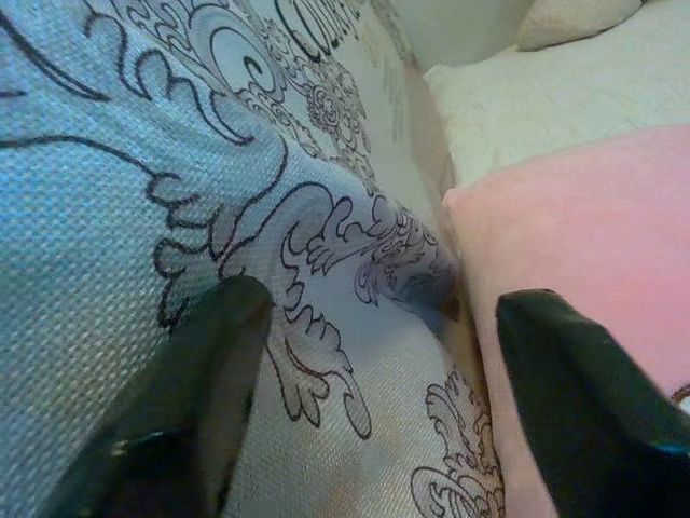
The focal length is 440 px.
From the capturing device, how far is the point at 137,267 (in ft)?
0.272

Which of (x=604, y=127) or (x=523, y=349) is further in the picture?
(x=604, y=127)

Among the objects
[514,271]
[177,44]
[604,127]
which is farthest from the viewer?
[604,127]

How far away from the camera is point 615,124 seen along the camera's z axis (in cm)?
59.3

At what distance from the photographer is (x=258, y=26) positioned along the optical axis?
0.192m

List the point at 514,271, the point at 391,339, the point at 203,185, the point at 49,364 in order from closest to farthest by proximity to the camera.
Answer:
the point at 49,364 → the point at 203,185 → the point at 391,339 → the point at 514,271

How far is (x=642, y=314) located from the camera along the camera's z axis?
0.659ft

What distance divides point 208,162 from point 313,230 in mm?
45

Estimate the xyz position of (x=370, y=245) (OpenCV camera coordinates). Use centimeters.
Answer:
(0.9, -0.6, 17.7)

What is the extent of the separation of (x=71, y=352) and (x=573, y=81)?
2.848 feet

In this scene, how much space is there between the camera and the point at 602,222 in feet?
0.849

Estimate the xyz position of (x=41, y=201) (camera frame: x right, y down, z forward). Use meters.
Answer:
(-0.051, -0.010, 0.073)

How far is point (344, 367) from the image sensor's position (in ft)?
0.517

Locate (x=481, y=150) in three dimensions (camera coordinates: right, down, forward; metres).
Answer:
(0.204, -0.169, 0.673)

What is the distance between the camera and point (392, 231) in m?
0.190

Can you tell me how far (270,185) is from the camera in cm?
11.4

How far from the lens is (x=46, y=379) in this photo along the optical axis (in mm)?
71

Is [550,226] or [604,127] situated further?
[604,127]

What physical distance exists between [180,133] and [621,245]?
9.22 inches

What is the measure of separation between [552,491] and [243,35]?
6.95 inches

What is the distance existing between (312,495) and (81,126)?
0.103 metres

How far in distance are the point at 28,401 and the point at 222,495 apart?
0.034 m

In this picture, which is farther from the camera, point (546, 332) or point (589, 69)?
point (589, 69)
